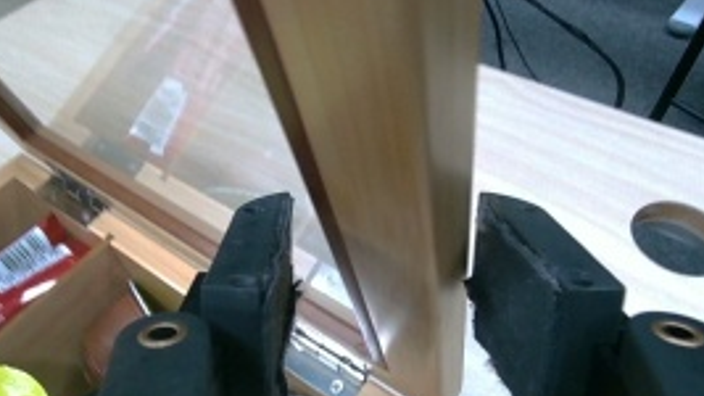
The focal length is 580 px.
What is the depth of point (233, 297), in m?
0.070
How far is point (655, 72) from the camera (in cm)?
135.2
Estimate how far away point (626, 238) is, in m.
0.309
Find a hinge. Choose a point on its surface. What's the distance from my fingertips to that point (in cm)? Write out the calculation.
Where the fingertips would meet: pixel (378, 233), depth: about 11.2 cm
Hinge: pixel (325, 365), depth: about 19.5 cm
Forward = object depth - fingertip depth = 19.5 - 11.2 = 8.3 cm
Right of the fingertips: about -1.1 cm
Down from the fingertips: about 5.0 cm
Total distance = sqrt(forward^2 + right^2 + down^2) = sqrt(8.3^2 + (-1.1)^2 + 5.0^2) = 9.8 cm
